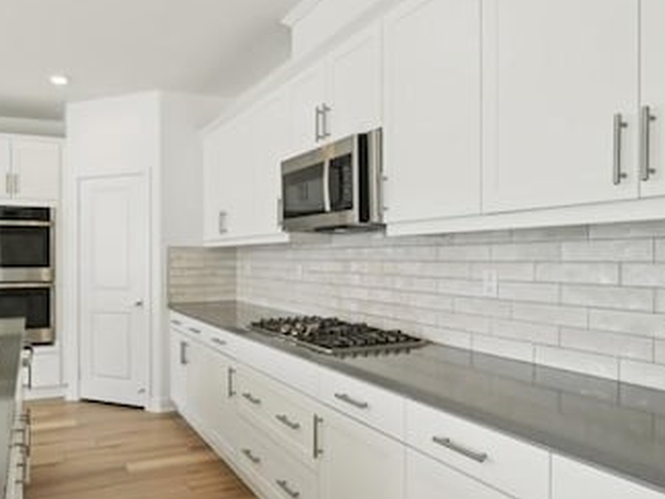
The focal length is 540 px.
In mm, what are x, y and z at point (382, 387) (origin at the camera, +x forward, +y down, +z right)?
(1724, 428, 140)

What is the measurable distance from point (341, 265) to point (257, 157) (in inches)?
34.5

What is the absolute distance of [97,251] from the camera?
4.40 m

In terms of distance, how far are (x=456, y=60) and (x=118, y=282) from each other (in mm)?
3482

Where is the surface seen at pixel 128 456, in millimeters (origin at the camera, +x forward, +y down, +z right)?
(3245, 1310, -1307)

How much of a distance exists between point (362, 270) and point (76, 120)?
307 centimetres

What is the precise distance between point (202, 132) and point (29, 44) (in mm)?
1473

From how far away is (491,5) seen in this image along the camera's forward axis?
173cm

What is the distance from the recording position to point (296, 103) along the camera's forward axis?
9.39 feet

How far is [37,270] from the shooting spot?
4.31 meters

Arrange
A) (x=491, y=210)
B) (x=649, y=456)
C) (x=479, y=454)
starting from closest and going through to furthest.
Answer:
(x=649, y=456), (x=479, y=454), (x=491, y=210)

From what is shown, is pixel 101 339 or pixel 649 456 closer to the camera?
pixel 649 456

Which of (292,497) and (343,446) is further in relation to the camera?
(292,497)

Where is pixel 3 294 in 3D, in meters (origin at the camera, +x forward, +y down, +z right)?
(4.17, 0.38, -2.80)

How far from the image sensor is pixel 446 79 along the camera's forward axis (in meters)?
1.91

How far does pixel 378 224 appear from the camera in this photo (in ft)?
7.93

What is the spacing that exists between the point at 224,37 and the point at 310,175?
135 cm

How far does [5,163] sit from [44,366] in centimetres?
182

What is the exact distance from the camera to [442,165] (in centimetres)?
194

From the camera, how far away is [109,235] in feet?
14.4

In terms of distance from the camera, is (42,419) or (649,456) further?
(42,419)

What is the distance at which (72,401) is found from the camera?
4360mm

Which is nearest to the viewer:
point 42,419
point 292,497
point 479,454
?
point 479,454
